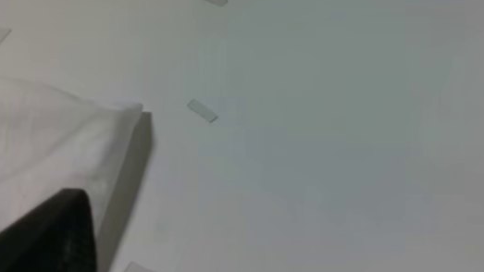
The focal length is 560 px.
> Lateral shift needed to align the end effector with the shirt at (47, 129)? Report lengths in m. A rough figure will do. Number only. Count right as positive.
-0.18
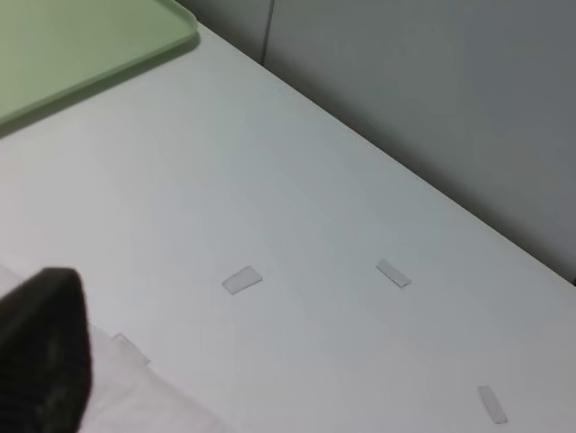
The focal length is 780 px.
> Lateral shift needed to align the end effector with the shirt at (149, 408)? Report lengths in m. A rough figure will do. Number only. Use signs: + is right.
-0.13
